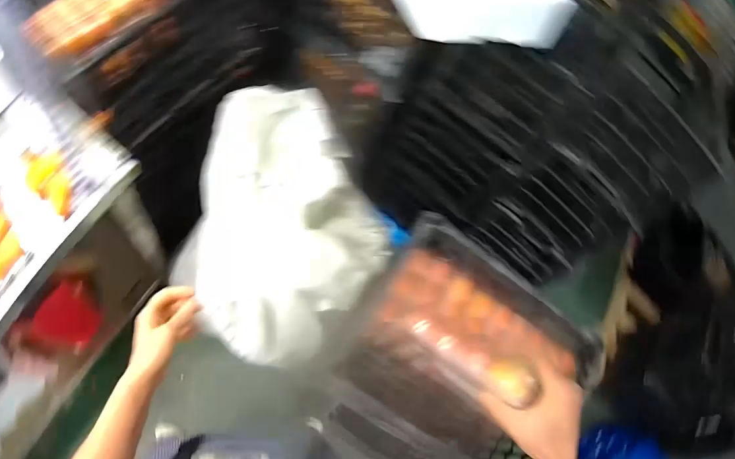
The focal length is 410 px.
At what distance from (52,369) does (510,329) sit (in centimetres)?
113.7

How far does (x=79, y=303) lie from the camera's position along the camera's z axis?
2.747 ft

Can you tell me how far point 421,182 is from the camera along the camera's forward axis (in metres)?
1.267

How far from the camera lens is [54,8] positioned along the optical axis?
1.667ft

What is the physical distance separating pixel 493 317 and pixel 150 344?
1.858ft

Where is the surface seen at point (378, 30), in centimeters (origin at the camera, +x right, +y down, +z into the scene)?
(3.4, -44.9, 84.9)

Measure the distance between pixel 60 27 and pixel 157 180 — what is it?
48.2 cm

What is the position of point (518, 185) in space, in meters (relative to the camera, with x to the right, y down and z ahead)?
(0.407, -0.109, 1.038)

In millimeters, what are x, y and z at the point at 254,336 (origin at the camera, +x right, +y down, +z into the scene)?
(-239, 238, 841)

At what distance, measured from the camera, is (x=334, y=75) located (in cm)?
100.7

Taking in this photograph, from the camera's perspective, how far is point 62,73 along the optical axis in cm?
52.5

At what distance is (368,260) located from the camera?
820 mm

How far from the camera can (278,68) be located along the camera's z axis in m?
1.015

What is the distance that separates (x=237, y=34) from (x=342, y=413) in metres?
0.888

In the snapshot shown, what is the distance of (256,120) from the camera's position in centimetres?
79.4

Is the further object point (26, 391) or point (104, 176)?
point (26, 391)

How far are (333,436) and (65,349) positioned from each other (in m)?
0.736

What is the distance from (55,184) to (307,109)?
1.767ft

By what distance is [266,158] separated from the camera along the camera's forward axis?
79.3 cm
